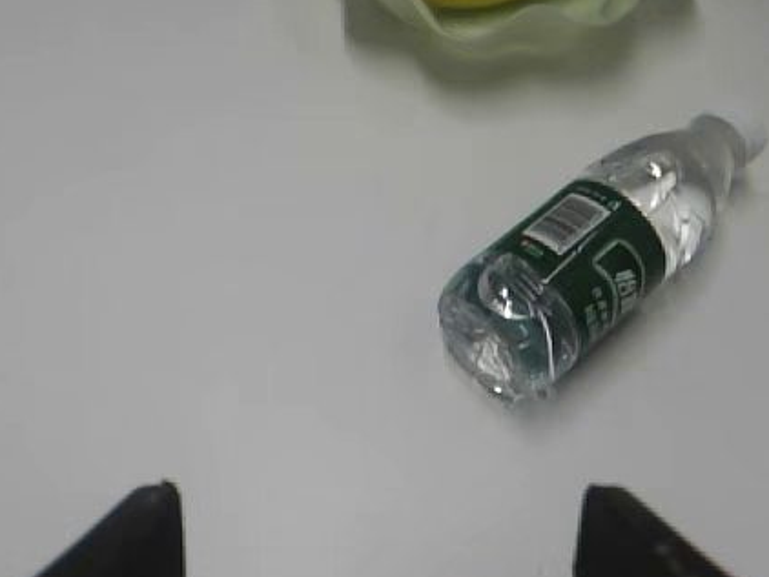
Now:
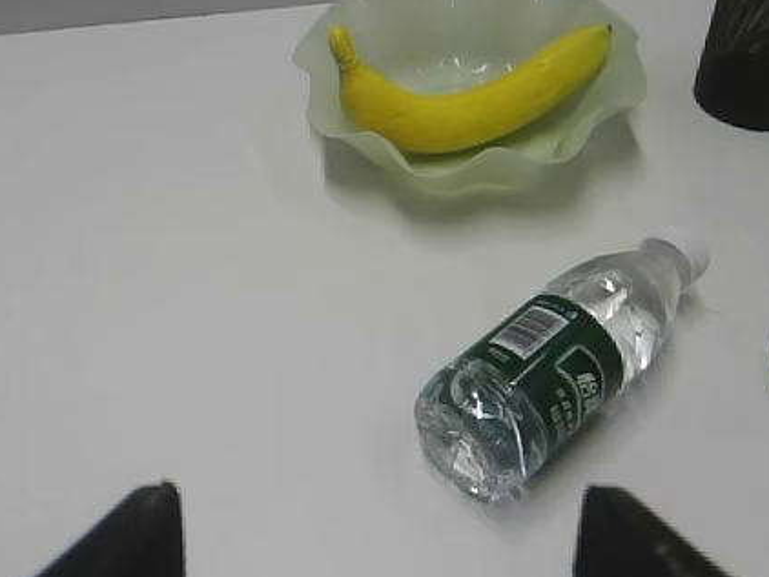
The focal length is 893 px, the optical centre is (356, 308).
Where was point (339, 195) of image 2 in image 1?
[361, 56]
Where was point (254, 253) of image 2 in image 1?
[266, 121]
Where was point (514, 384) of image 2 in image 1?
[547, 282]
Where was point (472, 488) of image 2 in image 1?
[496, 387]
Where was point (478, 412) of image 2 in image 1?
[507, 312]
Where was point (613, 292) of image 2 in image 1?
[659, 177]
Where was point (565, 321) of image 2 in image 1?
[606, 212]
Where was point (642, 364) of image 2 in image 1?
[686, 257]
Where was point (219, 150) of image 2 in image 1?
[228, 0]
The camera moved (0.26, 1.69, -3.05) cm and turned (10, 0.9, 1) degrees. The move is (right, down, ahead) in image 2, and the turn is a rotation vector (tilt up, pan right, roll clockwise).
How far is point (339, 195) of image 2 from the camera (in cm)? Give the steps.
Match in image 1: (361, 56)
Lens distortion: small
Without the rotation = (361, 56) rotated by (-10, -0.9, -1) degrees = (344, 218)
Shift in y = 218 - 195 = 23 px
Pixels from centre = 218 - 308 = -90 px
Depth = (focal length * move down - pixels from centre * move ahead) / shift = (893 * 1.69 - (-90) * (-3.05)) / 23 = (1509.17 - 274.5) / 23 = 1234.67 / 23 = 53.7 cm
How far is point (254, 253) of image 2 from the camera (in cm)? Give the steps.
Match in image 1: (266, 121)
Lens distortion: small
Without the rotation = (266, 121) rotated by (-10, -0.9, -1) degrees = (252, 281)
Shift in y = 281 - 253 = 28 px
Pixels from centre = 281 - 308 = -27 px
Depth = (focal length * move down - pixels from centre * move ahead) / shift = (893 * 1.69 - (-27) * (-3.05)) / 28 = (1509.17 - 82.35) / 28 = 1426.82 / 28 = 51.0 cm
